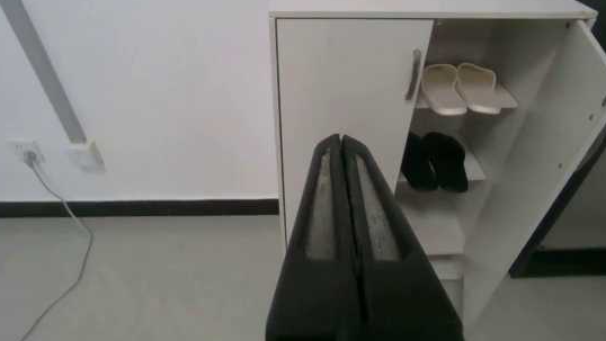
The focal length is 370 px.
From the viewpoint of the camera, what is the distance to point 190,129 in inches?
42.62

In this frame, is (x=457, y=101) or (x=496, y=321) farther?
(x=496, y=321)

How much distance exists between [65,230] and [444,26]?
4.392ft

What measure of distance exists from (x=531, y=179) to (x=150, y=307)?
3.408 feet

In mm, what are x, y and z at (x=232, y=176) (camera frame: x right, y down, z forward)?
(-228, 17, 1207)

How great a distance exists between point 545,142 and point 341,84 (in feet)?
1.431

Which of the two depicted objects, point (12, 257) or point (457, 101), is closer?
point (457, 101)

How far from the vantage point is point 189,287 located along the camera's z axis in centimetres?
112.1

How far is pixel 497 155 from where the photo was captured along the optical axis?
88.5 cm

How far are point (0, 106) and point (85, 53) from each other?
32.6 cm

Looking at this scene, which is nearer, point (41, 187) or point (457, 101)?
point (457, 101)

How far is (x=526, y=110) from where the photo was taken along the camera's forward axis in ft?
2.506

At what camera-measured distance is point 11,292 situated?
1.116 meters

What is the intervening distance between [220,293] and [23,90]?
2.522ft

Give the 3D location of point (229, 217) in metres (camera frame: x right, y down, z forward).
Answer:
(-0.260, 0.166, 1.316)

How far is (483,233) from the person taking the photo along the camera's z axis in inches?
38.03

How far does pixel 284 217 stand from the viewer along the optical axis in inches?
34.97

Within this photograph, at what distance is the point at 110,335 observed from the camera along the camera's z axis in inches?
39.95

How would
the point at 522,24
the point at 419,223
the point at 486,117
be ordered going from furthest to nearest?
the point at 419,223 > the point at 486,117 > the point at 522,24

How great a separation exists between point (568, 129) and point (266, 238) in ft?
2.949

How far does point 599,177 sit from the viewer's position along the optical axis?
85.4 cm

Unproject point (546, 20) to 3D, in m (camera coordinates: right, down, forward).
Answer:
(0.466, -0.287, 0.691)

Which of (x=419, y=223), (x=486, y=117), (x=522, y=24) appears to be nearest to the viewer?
(x=522, y=24)
